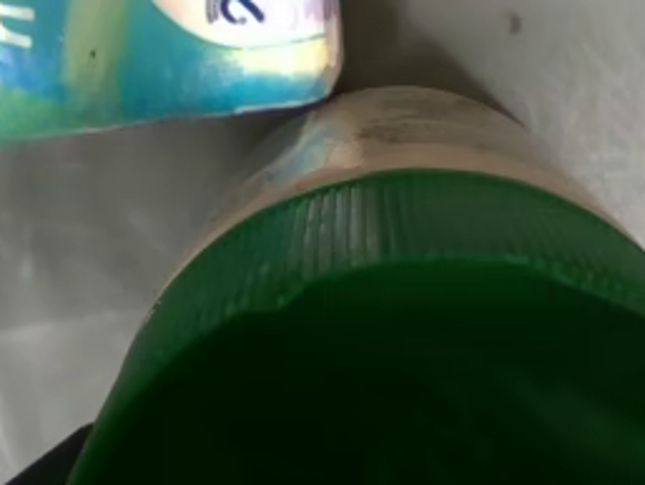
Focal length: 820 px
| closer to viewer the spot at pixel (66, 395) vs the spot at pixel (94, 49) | spot at pixel (94, 49) |
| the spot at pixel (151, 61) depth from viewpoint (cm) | 11 |
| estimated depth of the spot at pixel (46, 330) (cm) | 16 |
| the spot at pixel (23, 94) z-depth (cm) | 12 |
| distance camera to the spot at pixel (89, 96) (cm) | 12 |
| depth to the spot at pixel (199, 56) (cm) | 11 |
